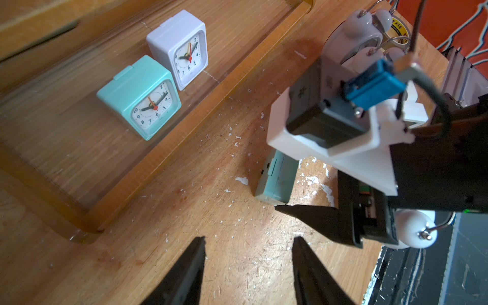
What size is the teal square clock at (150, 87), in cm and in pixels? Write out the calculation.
True span ≈ 5.9 cm
Opposite edges: (122, 117), (167, 70)
Span in pixels = √((167 − 122)² + (117 − 70)²) = 65 px
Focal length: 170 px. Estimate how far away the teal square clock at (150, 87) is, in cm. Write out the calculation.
Distance = focal length × true span / span in pixels = 170 × 5.9 / 65 = 15.4 cm
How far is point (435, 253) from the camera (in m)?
0.287
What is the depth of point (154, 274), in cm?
18.5
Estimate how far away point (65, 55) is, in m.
0.216
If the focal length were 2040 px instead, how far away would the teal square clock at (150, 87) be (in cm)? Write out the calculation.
Distance = focal length × true span / span in pixels = 2040 × 5.9 / 65 = 185.2 cm
